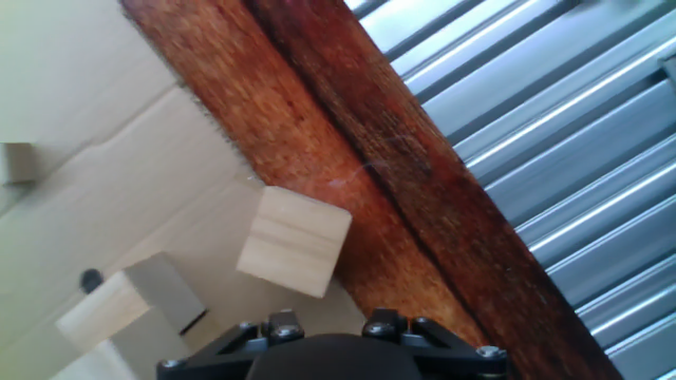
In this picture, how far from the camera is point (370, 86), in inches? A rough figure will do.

14 in

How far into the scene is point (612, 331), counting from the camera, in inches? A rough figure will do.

14 in

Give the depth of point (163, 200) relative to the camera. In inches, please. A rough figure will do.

15 in

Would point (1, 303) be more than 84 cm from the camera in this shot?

No

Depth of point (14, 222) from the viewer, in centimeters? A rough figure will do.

39 cm

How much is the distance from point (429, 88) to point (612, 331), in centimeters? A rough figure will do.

23 cm

